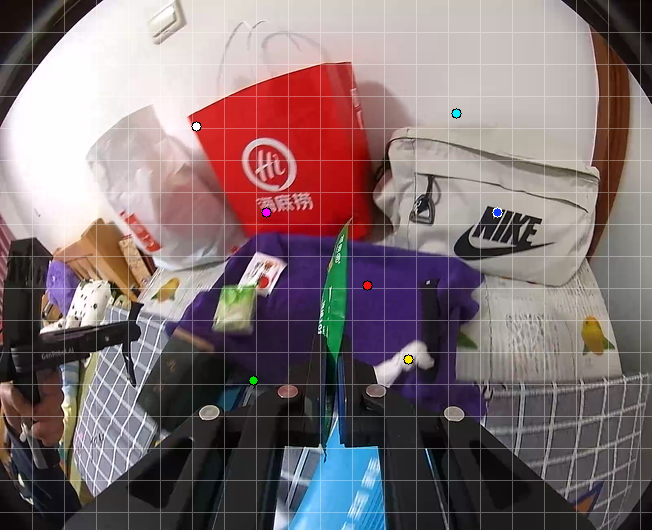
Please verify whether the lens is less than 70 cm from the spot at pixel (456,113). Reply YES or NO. YES
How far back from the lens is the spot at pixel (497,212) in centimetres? Roughly 24.5 cm from the viewpoint.
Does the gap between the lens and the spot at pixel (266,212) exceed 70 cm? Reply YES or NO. NO
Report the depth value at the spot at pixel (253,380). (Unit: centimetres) About 27.3 cm from the camera.
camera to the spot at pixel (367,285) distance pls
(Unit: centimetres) About 33.7 cm from the camera.
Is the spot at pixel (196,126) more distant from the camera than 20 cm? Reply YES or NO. YES
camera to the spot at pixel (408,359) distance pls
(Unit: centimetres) Somewhere near 22.8 cm.
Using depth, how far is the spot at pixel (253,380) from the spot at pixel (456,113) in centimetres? That's roughly 48.9 cm.
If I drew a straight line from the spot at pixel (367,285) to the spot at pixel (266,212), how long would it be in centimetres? Approximately 20.1 cm.
